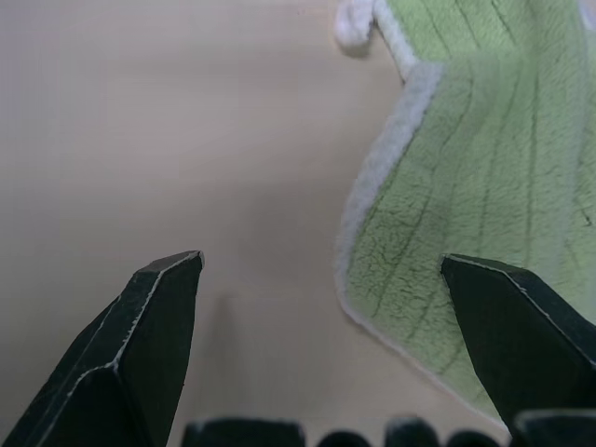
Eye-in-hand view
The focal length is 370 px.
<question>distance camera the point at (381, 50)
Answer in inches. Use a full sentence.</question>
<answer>The distance between the camera and the point at (381, 50) comes out to 6.1 in.</answer>
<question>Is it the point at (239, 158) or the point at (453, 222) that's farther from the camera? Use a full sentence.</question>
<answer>Looking at the point at (239, 158) and the point at (453, 222), the one further back is the point at (239, 158).</answer>
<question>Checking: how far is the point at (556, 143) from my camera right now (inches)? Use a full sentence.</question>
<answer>From the lens, the point at (556, 143) is about 4.8 in away.</answer>
